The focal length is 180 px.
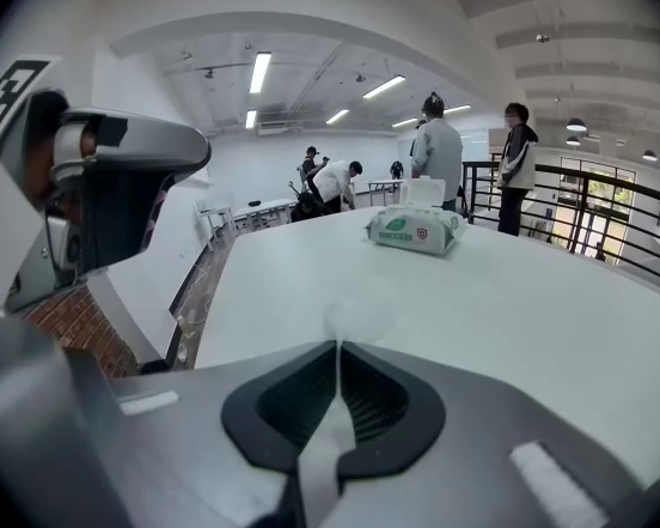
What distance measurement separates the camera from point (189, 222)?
8.770ft

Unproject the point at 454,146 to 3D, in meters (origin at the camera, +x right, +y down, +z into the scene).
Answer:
(0.931, -0.877, 1.018)

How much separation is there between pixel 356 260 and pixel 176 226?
288.5cm

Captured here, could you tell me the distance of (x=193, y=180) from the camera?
3.010 metres

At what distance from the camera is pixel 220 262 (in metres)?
2.548

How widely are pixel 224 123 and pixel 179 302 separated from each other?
199.10 inches

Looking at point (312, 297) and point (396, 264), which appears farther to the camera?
point (396, 264)

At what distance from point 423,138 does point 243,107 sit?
4.799m

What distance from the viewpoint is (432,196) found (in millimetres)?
308

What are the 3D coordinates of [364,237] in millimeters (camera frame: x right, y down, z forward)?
(79, -61, 411)

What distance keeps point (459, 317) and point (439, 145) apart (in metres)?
1.402

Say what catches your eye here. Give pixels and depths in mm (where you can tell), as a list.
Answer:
- pack [417, 230]: 279 mm
- black railing [624, 232]
- thin pale wet wipe [341, 315]: 196 mm

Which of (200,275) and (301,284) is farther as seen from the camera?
(200,275)

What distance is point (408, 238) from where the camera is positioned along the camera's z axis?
0.298 m

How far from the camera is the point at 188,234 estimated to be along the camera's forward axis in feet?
8.191

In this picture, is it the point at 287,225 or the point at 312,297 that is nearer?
the point at 312,297

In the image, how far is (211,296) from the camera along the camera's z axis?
174.7cm

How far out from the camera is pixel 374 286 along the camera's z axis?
9.22 inches
